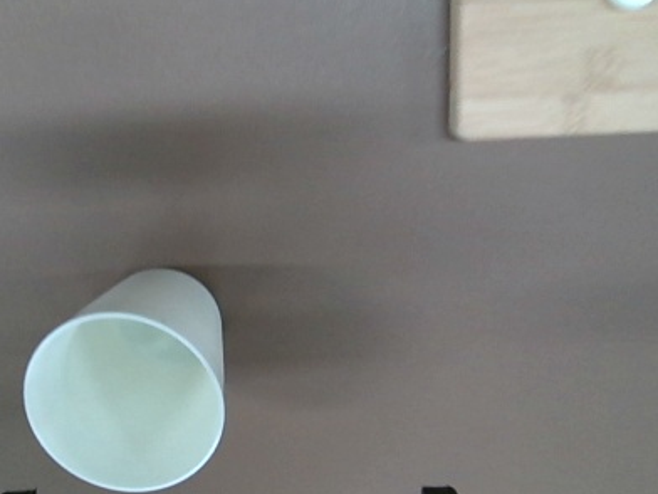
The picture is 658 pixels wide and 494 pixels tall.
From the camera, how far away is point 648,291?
0.320m

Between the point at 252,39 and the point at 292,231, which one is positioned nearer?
the point at 252,39

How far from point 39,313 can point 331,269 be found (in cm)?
14.5

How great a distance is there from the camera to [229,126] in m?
0.287

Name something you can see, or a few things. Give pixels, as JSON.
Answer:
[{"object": "cup", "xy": [128, 378]}]

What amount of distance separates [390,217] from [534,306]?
0.274 feet

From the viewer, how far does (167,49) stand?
0.276m

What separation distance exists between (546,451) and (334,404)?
11.3cm

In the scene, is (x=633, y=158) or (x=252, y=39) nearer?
(x=252, y=39)

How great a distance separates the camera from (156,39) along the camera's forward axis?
274 mm

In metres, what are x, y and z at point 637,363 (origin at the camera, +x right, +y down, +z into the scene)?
(0.151, 0.058, 0.331)

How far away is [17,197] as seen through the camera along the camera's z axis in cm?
29.0

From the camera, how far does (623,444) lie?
34.4cm

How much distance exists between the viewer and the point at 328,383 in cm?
32.6

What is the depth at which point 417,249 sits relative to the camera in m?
0.308

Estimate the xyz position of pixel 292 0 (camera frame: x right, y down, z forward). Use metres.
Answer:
(-0.016, -0.103, 0.273)

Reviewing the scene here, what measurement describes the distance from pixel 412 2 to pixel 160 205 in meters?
0.141

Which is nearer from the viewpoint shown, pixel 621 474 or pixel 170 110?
pixel 170 110
